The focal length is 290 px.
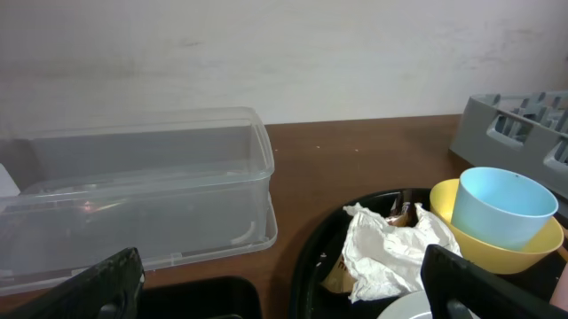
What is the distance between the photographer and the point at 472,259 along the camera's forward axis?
11.24 inches

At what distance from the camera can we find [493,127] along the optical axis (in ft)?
1.520

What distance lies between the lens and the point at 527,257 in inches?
10.36

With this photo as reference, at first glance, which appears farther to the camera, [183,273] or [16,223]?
[183,273]

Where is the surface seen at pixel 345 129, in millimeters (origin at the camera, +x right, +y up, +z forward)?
(131, 66, 623)

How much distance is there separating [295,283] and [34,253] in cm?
24.5

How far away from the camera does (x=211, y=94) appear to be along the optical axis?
58.5 cm

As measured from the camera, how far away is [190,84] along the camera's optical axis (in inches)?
22.40

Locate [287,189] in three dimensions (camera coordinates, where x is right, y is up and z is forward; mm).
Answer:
(3, -43, 431)

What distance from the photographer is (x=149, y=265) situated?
11.64 inches

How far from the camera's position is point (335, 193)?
1.387 feet

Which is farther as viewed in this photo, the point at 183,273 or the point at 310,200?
the point at 310,200

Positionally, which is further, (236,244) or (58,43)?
(58,43)

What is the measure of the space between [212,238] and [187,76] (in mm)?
369

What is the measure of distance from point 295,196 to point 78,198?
259 millimetres

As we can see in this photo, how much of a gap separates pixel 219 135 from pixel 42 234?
240 millimetres

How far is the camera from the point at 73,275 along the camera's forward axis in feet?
0.927

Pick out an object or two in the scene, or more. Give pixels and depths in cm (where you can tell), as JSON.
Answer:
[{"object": "crumpled napkin", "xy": [386, 248], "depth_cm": 26.1}, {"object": "blue cup", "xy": [502, 206]}, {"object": "pale wall", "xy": [266, 53], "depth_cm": 56.6}, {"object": "yellow-green bowl", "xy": [492, 252], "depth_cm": 27.0}, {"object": "clear tub", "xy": [134, 191]}]
